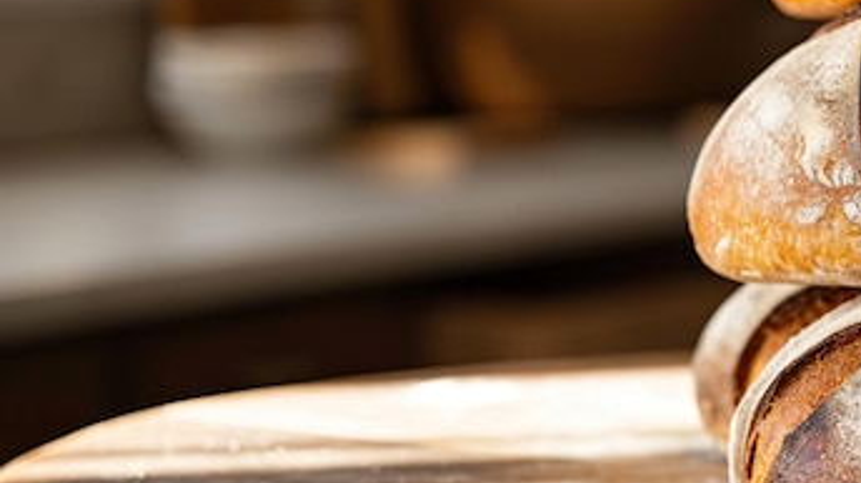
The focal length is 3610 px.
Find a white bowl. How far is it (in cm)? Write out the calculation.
Position in the image: (251, 86)
Edge pixels: (148, 88), (346, 83)
Apparent size = sqrt((346 - 148)^2 + (88 - 83)^2) = 198 px
Actual size ≈ 14.1 cm
Depth = focal length * actual size / apparent size = 3610 * 14.1 / 198 = 257.1 cm
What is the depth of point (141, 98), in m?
2.68
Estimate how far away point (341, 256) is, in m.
2.19
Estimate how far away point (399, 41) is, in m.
2.79
